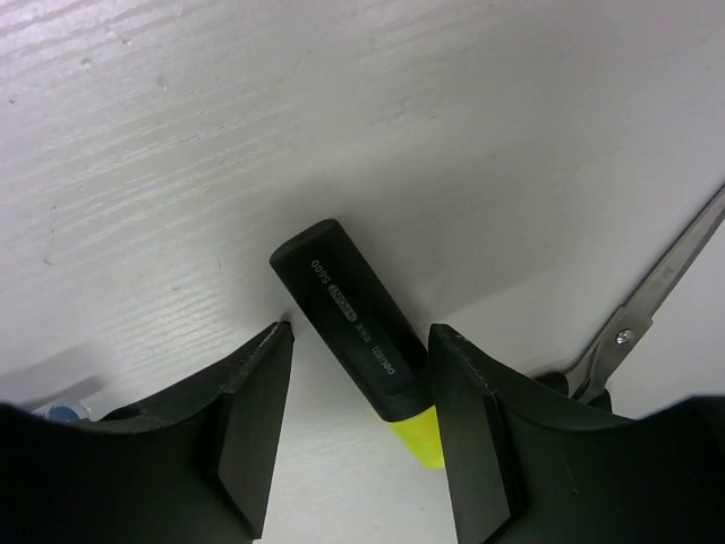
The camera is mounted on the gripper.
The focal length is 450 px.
range to pixel (562, 155) = 0.135 m
range to pixel (155, 331) = 0.145 m
range to pixel (451, 408) = 0.113 m
range to pixel (375, 317) = 0.136 m
range to pixel (570, 142) = 0.134 m
range to pixel (168, 478) = 0.058 m
range to pixel (459, 373) = 0.103 m
